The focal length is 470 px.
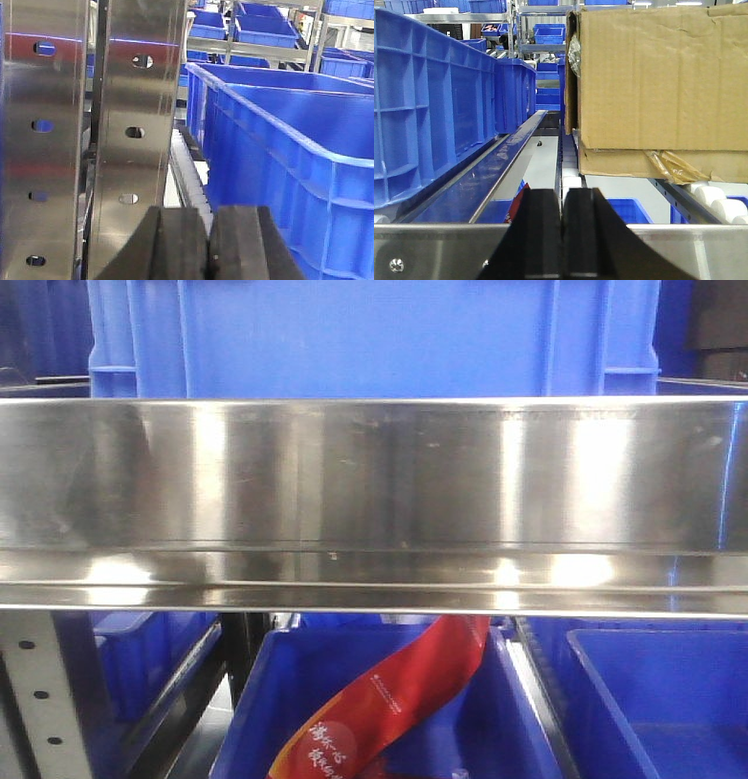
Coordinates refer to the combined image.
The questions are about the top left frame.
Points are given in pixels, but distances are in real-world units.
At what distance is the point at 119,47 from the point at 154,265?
20.0 cm

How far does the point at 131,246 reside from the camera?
0.097 m

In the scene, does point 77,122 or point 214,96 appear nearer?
point 77,122

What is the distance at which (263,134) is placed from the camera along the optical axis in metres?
0.418

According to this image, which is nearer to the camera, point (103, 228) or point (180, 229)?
point (180, 229)

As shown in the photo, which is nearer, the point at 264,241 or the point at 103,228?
the point at 264,241

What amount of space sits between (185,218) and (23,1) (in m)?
0.195

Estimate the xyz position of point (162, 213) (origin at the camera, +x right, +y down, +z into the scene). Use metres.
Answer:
(-0.005, 0.016, 0.107)

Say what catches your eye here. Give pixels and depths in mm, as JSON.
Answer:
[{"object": "large blue bin", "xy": [363, 181], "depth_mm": 286}]

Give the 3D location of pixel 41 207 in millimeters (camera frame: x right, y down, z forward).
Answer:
(-90, 42, 301)

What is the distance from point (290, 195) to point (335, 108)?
0.378 meters

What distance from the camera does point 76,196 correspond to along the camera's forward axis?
0.301 metres

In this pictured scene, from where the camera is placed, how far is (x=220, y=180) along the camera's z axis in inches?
24.41

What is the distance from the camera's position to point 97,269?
1.103 feet

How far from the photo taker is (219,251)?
3.74 inches

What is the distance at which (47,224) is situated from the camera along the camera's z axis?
12.02 inches

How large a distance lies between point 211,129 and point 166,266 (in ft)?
1.891

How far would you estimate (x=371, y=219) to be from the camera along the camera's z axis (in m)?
0.299
